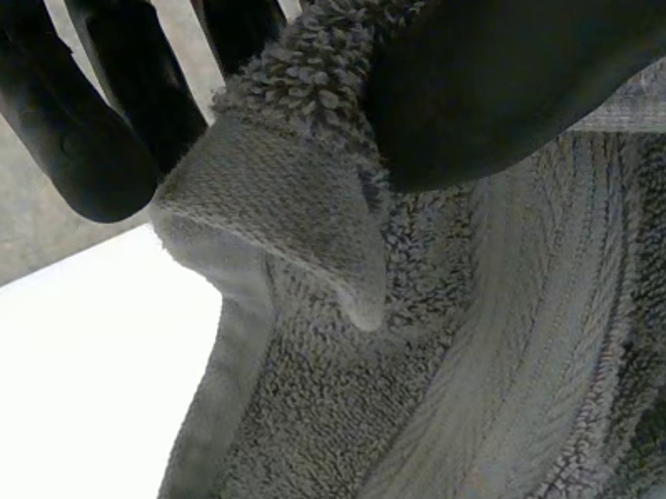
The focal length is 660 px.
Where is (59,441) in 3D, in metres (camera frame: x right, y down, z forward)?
(-0.156, 0.109, 0.367)

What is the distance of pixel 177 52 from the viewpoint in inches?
24.89

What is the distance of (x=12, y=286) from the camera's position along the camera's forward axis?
0.622m

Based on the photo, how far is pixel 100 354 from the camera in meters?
0.448

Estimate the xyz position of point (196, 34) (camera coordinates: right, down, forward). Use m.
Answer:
(-0.136, -0.214, 0.634)

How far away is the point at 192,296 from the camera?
48.4 cm

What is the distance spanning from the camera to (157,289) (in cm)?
51.5

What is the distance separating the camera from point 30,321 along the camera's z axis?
530 millimetres

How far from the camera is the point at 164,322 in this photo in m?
0.461

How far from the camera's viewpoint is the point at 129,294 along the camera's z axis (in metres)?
0.521

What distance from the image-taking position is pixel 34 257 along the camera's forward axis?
0.639m
